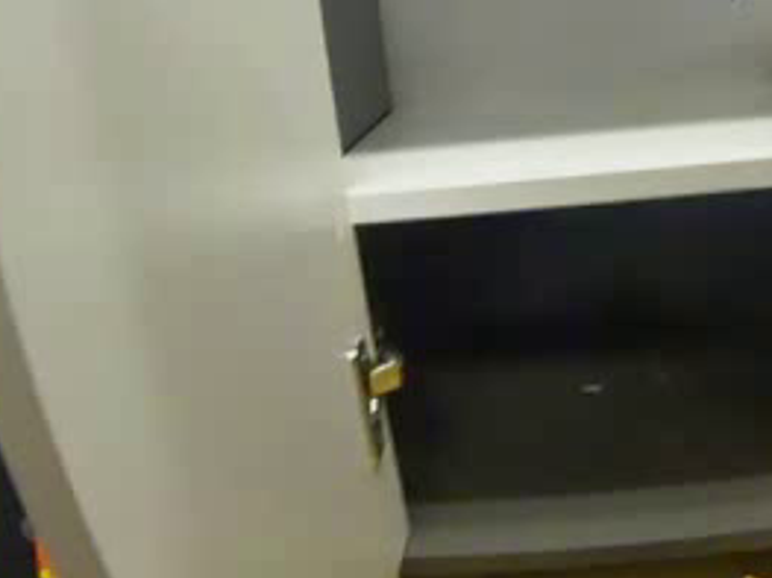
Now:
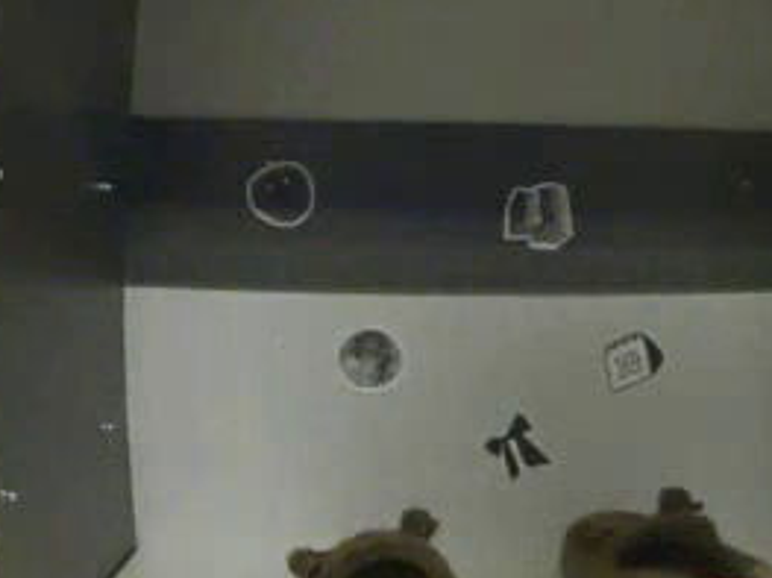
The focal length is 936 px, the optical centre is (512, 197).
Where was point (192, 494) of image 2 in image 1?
[445, 23]
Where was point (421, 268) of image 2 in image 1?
out of view
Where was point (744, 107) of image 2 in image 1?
out of view
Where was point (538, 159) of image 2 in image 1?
out of view
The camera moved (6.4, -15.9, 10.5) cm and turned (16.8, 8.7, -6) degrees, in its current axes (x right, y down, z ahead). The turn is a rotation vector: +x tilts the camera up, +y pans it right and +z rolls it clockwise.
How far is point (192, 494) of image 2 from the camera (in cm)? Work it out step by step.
In image 1: (445, 23)
Lens distortion: too large to triangulate
Depth by eye ≈ 55.2 cm
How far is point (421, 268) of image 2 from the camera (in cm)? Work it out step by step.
In image 1: out of view, so can't triangulate
Depth by eye ≈ 58.4 cm
